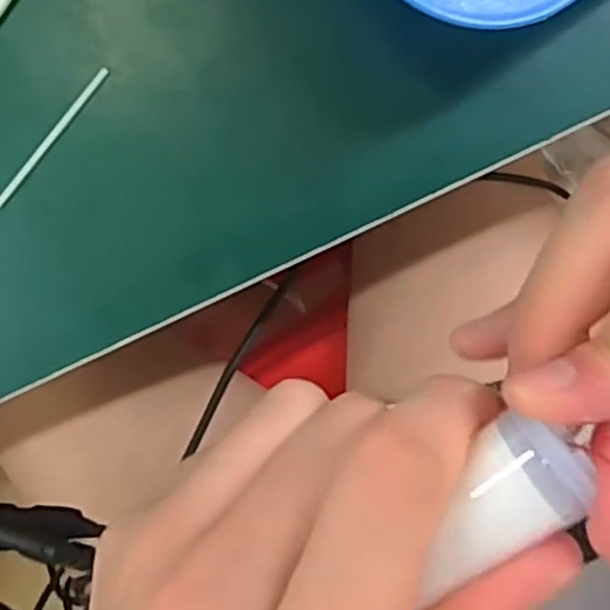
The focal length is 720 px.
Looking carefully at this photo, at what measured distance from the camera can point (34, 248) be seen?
0.246 metres

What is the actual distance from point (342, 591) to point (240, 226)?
0.148m

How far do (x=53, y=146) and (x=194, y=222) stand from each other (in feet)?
0.182

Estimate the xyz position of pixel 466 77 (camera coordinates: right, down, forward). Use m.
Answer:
(0.054, -0.078, 0.237)

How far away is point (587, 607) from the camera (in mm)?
273

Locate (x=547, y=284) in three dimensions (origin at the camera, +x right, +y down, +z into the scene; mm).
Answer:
(44, -5, 138)

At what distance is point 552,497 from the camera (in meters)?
0.127

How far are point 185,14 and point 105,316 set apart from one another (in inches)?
4.25

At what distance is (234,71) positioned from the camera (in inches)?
9.43

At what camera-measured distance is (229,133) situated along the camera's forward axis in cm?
24.5

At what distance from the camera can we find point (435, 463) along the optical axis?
12.6 centimetres

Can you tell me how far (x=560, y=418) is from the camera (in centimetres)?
12.6

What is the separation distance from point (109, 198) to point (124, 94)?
0.120ft

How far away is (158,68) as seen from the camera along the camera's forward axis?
237 mm

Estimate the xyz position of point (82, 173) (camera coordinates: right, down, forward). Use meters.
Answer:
(-0.078, -0.047, 0.242)

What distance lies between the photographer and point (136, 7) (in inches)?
9.11

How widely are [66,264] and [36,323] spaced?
23 mm
